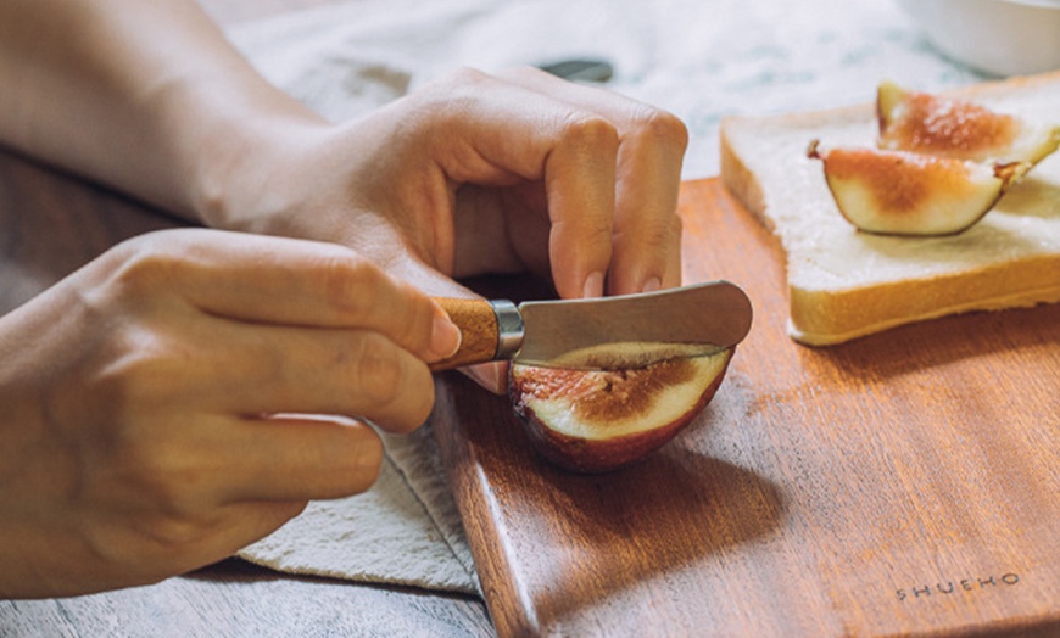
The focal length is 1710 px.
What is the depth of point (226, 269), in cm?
37.2
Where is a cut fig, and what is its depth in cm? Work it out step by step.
Position in the image: (613, 407)
Edge pixels: (523, 421), (715, 390)
Apparent span = sqrt((715 - 523)**2 + (421 - 390)**2) = 194 px
Actual span ~ 5.4 cm
Distance from the camera = focal length * actual span / apparent span = 1710 * 5.4 / 194 = 47.6 cm
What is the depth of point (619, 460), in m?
0.473
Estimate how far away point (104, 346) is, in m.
0.373
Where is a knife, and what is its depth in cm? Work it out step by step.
Position in the image: (600, 328)
Edge pixels: (431, 367), (751, 318)
Apparent span = sqrt((751 - 431)**2 + (367 - 318)**2) = 324 px
Actual span ~ 8.6 cm
Distance from the camera = focal length * actual span / apparent span = 1710 * 8.6 / 324 = 45.4 cm
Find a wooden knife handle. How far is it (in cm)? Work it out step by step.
Position in the image: (470, 331)
Edge pixels: (468, 364), (473, 300)
Apparent span = sqrt((473 - 468)**2 + (364 - 300)**2) = 64 px
Actual span ~ 1.6 cm
Distance from the camera = focal length * actual span / apparent span = 1710 * 1.6 / 64 = 42.8 cm
